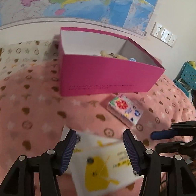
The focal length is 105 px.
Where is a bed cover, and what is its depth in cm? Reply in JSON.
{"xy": [14, 121], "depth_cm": 15.1}
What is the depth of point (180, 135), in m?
0.17
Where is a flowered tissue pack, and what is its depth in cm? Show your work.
Pixel: (125, 111)
Edge pixels: (112, 99), (138, 121)
Size in pixels = sqrt((138 - 112)^2 + (121 - 99)^2) = 34 px
Physical size ≈ 7.3 cm
Depth = focal length * physical size / size in pixels = 105 * 7.3 / 34 = 22.5 cm
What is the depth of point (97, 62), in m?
0.18
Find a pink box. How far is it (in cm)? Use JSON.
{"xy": [109, 74], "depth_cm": 21.6}
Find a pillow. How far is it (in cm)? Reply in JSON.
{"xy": [23, 57], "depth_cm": 28.0}
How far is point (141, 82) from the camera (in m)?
0.28
